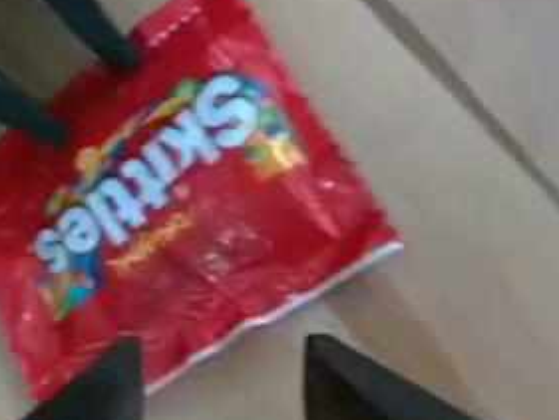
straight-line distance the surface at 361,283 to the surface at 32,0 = 10.5 cm
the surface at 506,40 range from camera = 13.2 cm
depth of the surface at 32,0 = 15.7 cm
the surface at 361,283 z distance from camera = 13.1 cm
